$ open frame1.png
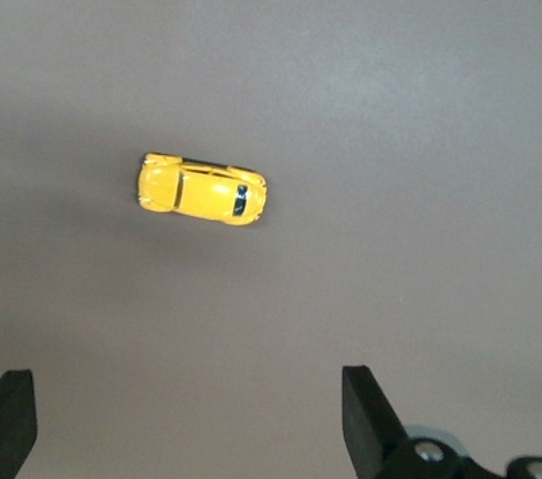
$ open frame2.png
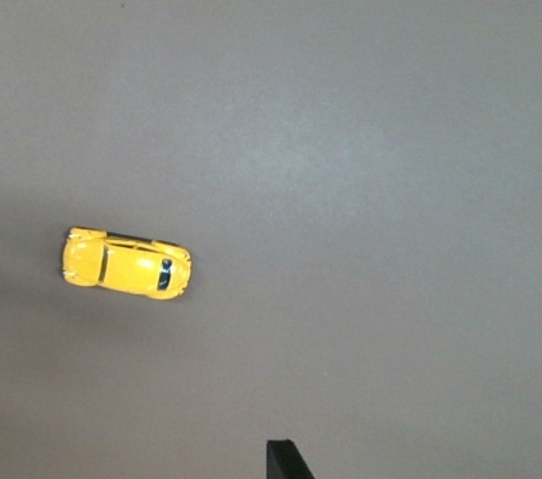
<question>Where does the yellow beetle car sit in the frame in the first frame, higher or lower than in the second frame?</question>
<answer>higher</answer>
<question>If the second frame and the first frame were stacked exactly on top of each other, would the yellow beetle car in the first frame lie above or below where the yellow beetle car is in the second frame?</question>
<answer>above</answer>
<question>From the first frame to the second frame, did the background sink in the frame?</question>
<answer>yes</answer>
